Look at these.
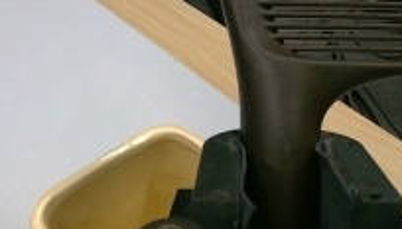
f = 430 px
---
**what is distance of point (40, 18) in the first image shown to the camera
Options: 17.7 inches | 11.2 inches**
17.7 inches

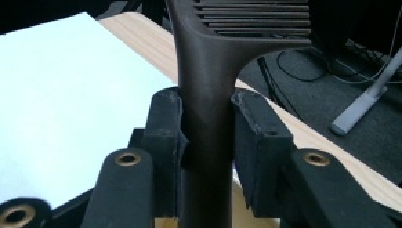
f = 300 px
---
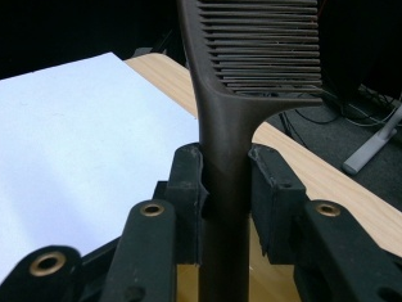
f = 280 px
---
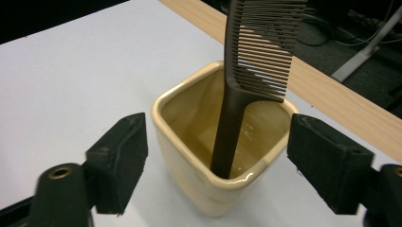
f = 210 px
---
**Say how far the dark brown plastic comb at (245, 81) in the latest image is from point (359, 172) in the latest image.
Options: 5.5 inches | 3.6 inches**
3.6 inches

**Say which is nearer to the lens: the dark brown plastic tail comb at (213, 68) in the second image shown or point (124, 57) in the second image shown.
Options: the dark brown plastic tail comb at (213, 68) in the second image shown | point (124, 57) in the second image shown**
the dark brown plastic tail comb at (213, 68) in the second image shown

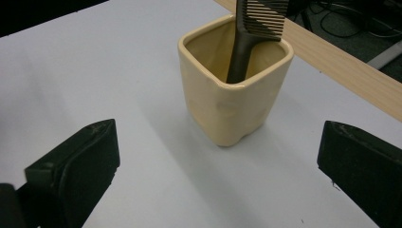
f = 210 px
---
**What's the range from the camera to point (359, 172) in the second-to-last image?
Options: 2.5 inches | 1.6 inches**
2.5 inches

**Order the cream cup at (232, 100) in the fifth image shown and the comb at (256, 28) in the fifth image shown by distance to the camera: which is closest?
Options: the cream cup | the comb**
the cream cup

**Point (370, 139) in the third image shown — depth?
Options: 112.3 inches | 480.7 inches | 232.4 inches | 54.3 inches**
54.3 inches

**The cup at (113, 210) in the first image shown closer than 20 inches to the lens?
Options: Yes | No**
Yes

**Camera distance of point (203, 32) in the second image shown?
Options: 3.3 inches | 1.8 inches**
3.3 inches

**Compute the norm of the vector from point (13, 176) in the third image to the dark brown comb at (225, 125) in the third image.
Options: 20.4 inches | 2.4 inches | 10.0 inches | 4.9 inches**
10.0 inches

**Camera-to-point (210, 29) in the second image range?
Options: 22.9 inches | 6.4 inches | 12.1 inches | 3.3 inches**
3.3 inches

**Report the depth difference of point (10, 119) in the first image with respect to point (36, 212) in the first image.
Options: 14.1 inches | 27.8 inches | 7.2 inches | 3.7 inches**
7.2 inches

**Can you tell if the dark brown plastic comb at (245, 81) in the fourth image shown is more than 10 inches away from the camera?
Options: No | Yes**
No

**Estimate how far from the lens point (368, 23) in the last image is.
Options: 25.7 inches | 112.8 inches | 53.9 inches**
53.9 inches

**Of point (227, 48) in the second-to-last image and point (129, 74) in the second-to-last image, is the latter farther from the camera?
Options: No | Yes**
Yes

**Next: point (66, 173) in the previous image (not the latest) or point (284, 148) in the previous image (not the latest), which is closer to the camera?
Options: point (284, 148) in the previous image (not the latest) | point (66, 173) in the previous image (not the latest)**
point (66, 173) in the previous image (not the latest)

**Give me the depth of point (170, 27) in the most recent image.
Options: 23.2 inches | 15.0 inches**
15.0 inches

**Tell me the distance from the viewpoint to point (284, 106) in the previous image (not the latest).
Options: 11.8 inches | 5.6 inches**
5.6 inches

